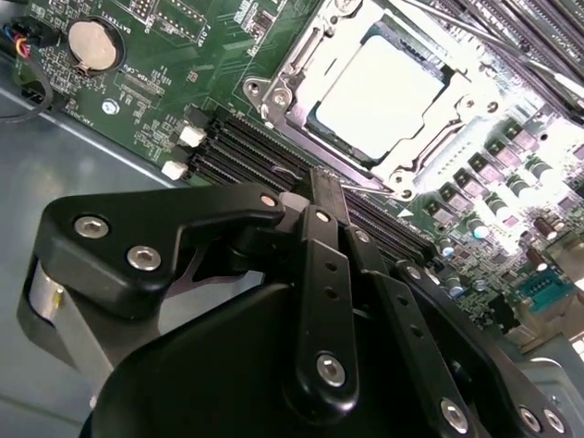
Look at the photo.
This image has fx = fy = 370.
Depth of the cpu at pixel (376, 97) from the viewer?
a. 9.7 cm
b. 15.9 cm
c. 6.0 cm
d. 25.9 cm
b
Which is closer to the camera if you compare the point at (238, 132) and the point at (403, 254)?
a. the point at (238, 132)
b. the point at (403, 254)
a
Which object lies further away from the lens, the point at (314, 381) or the point at (490, 284)?
a. the point at (490, 284)
b. the point at (314, 381)
a
How far away from the viewer does the point at (384, 37) sit?
a. 14.8 cm
b. 7.5 cm
a
What's the camera-distance offset of the point at (217, 143) beyond the point at (293, 237)?
a. 6.1 cm
b. 11.0 cm
c. 3.4 cm
a
